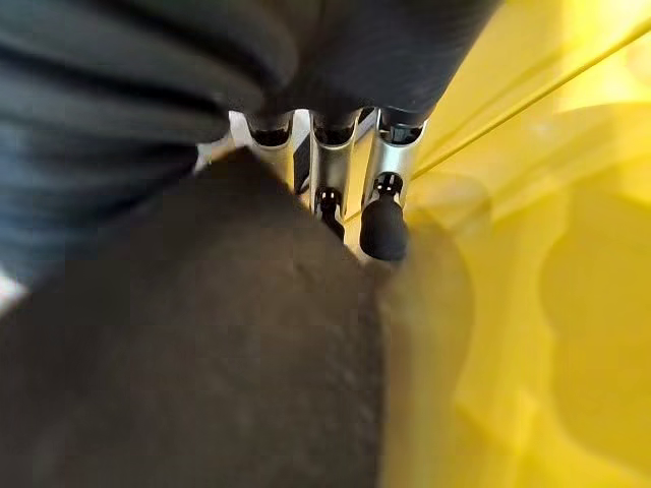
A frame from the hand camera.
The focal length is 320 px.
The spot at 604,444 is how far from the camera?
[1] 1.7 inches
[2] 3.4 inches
[2] 3.4 inches
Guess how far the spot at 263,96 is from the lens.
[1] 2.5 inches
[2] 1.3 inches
[1] 2.5 inches
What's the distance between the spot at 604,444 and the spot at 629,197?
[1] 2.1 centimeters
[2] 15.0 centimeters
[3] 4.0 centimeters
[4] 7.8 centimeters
[4] 7.8 centimeters
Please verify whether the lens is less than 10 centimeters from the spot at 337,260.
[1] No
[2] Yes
[2] Yes
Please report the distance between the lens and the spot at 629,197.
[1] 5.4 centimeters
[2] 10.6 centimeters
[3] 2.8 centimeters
[2] 10.6 centimeters
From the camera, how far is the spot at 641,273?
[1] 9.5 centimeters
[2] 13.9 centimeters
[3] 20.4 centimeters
[1] 9.5 centimeters
